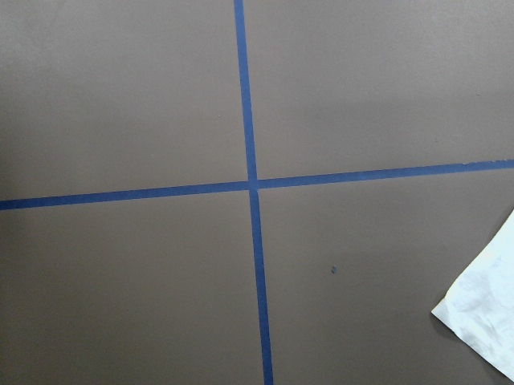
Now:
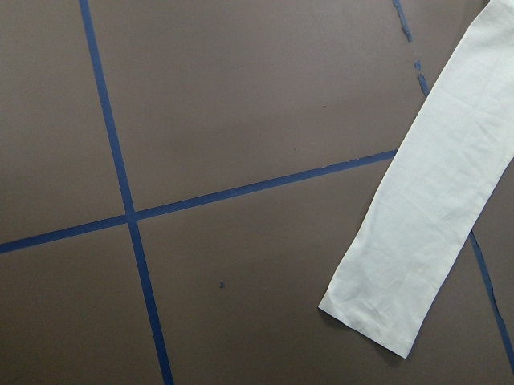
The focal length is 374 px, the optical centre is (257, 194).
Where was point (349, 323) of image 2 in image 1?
[462, 335]
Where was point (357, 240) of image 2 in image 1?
[488, 250]
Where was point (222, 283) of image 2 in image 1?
[334, 268]
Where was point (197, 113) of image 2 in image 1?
[336, 84]
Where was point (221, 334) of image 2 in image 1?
[325, 318]
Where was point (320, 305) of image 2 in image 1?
[433, 311]
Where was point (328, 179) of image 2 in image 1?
[468, 177]
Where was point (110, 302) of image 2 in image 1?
[222, 266]
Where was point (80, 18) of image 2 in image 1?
out of view
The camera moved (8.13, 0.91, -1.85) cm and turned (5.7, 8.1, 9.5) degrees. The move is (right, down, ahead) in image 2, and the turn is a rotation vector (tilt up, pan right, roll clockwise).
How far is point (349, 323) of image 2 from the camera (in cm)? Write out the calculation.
In image 1: (462, 335)
Lens distortion: small
Corrected for the turn = (462, 335) rotated by (-5.7, -8.1, -9.5) degrees = (426, 337)
Parallax in x = 426 - 349 = 77 px
Pixels from centre = 426 - 257 = 169 px
Depth = (focal length × move right - pixels from centre × move ahead) / parallax = (374 × 8.13 - 169 × (-1.85)) / 77 = (3040.62 - (-312.65)) / 77 = 3353.27 / 77 = 43.5 cm
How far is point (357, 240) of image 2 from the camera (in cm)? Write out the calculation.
In image 1: (488, 250)
Lens distortion: small
Corrected for the turn = (488, 250) rotated by (-5.7, -8.1, -9.5) degrees = (432, 250)
Parallax in x = 432 - 357 = 75 px
Pixels from centre = 432 - 257 = 175 px
Depth = (focal length × move right - pixels from centre × move ahead) / parallax = (374 × 8.13 - 175 × (-1.85)) / 75 = (3040.62 - (-323.75)) / 75 = 3364.37 / 75 = 44.9 cm
